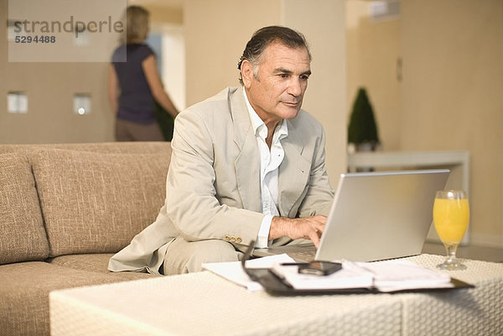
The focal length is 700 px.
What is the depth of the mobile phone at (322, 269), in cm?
149.6
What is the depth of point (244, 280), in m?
1.66
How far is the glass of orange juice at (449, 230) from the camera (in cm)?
175.9
